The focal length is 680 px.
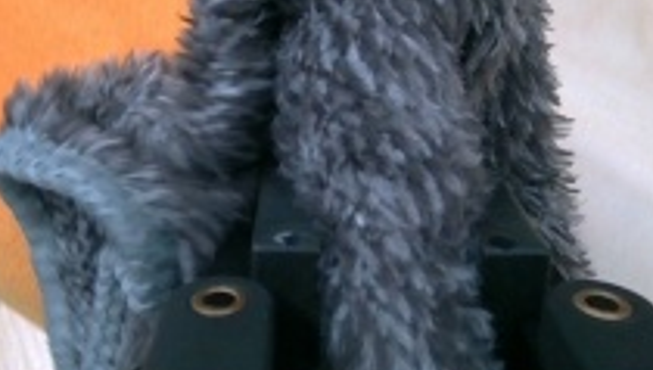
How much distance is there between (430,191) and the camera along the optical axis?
0.244 ft

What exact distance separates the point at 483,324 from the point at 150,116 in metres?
0.05

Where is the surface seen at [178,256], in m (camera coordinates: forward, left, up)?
(0.085, 0.019, -0.009)

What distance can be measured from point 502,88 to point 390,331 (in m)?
0.04

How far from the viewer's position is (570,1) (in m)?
0.22

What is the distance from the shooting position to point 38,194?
9.2 centimetres

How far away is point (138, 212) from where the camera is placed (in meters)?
0.08

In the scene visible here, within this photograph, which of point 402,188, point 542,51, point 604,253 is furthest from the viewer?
point 604,253

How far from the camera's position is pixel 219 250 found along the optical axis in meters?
0.09

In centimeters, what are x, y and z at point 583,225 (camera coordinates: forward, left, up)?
(17.3, -6.4, -1.0)

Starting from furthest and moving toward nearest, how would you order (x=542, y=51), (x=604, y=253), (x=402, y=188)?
(x=604, y=253), (x=542, y=51), (x=402, y=188)

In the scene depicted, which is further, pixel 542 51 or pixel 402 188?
pixel 542 51

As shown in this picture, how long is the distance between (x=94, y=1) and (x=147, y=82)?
4.9 centimetres

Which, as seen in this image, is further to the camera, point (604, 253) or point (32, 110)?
point (604, 253)

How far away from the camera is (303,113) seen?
0.08 metres

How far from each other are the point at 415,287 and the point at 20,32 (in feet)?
0.32

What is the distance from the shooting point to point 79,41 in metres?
0.13

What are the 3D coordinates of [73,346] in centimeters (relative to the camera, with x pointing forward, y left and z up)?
(9.4, 3.5, -2.2)

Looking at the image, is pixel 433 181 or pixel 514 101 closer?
pixel 433 181

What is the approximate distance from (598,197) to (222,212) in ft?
0.40

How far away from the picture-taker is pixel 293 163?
8.2 cm

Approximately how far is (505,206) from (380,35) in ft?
0.09

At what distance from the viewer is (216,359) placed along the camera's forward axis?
0.203 ft
